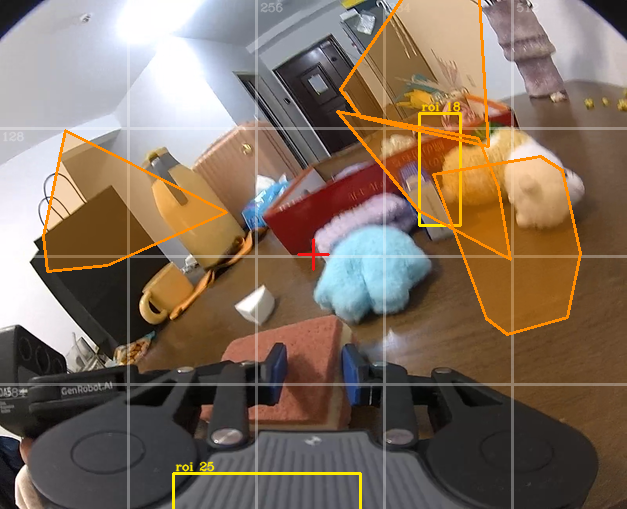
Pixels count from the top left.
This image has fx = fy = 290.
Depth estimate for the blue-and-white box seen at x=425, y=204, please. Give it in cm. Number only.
22.3

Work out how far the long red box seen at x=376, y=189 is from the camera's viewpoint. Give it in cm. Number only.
30.5

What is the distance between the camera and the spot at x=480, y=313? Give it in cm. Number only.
15.7

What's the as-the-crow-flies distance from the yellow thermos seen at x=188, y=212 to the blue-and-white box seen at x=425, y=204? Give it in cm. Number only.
53.9

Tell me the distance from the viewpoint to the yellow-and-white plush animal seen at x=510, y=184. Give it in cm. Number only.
17.9

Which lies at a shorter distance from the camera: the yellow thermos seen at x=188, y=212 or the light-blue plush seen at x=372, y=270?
light-blue plush

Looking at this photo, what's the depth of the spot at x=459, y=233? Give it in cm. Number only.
22.9

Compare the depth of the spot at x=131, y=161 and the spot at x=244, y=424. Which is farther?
spot at x=131, y=161

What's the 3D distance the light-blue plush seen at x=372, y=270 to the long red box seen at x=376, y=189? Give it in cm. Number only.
13.9

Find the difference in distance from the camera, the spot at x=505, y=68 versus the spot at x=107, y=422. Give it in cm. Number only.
76.1

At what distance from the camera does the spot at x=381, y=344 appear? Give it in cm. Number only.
18.7

